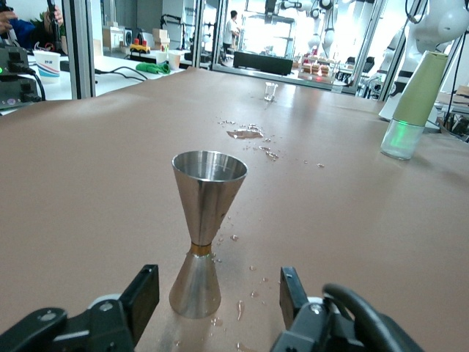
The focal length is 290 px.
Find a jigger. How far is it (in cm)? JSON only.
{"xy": [201, 227], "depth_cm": 18.1}
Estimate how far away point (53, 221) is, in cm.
28.4
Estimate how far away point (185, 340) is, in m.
0.19
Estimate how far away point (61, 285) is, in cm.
21.7
